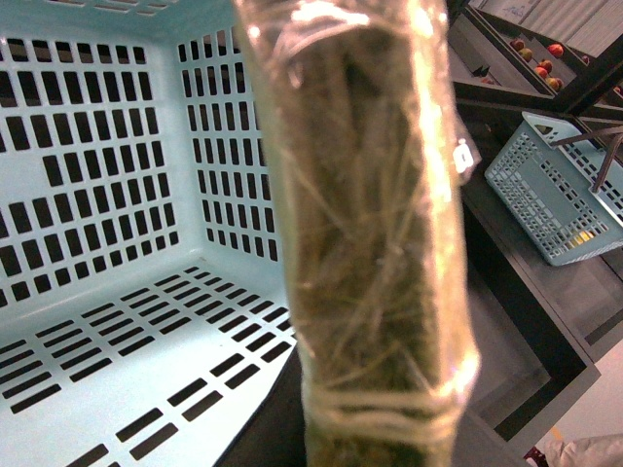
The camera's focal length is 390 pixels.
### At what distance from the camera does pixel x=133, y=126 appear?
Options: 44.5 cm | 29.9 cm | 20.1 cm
29.9 cm

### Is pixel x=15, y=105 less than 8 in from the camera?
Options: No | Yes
No

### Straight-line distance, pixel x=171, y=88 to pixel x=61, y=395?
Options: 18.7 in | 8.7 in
8.7 in

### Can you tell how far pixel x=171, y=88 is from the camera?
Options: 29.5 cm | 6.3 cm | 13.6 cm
29.5 cm

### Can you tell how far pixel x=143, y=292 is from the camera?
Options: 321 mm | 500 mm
321 mm

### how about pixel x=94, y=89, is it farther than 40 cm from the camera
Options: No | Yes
No

